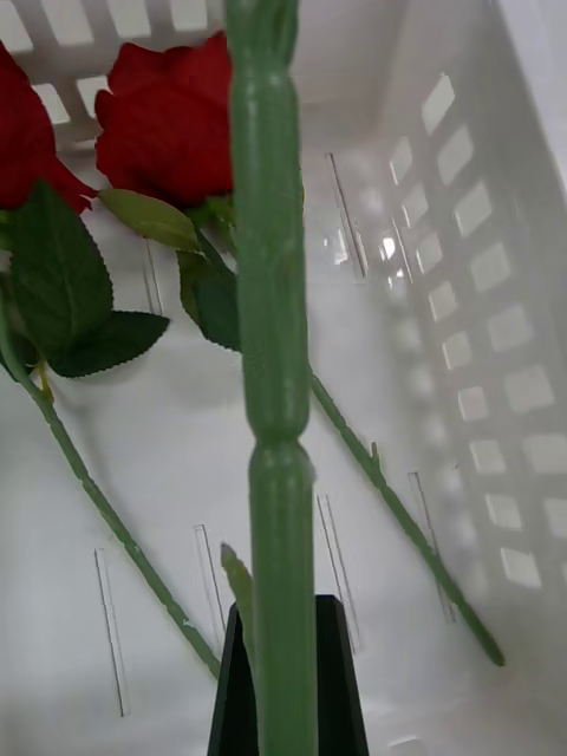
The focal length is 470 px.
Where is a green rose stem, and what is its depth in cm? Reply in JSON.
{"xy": [44, 403], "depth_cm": 21.2}
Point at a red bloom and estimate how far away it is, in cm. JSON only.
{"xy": [170, 124], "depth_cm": 18.4}
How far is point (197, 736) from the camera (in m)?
0.202
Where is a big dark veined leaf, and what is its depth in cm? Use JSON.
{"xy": [121, 337], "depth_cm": 21.9}
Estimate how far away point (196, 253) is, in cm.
21.8
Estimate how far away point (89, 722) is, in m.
0.200
